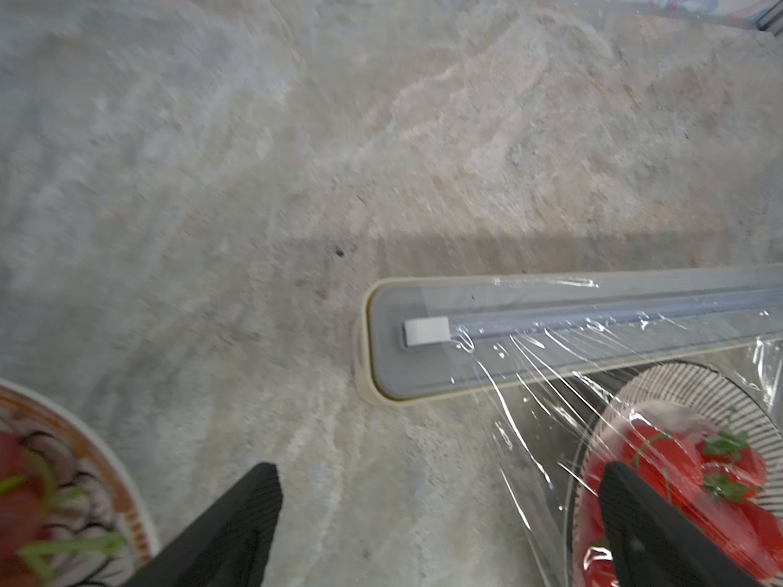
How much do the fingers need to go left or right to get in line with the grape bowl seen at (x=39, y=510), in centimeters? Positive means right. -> -14.1
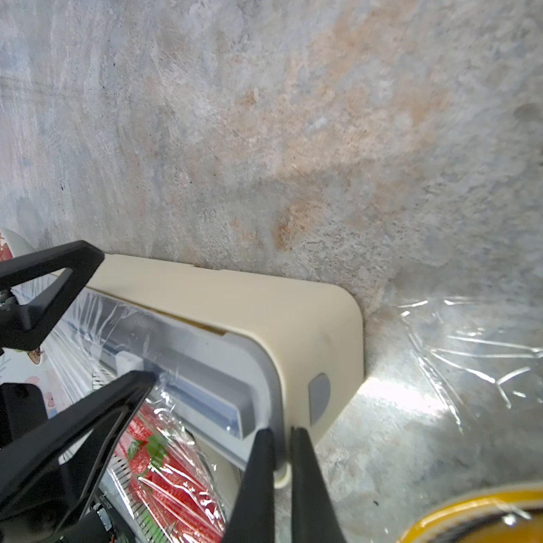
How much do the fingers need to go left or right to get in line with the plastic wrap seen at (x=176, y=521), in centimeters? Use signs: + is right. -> -9.2
